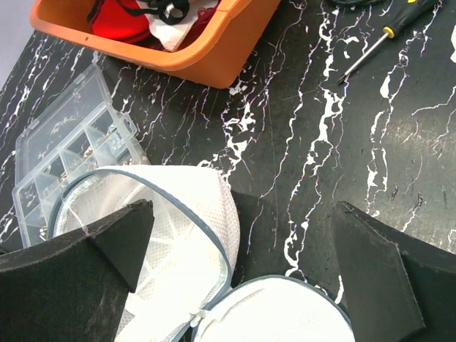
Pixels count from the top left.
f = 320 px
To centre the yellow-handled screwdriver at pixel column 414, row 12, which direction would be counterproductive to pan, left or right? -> left
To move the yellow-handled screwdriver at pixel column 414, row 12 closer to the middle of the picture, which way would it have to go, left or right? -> left
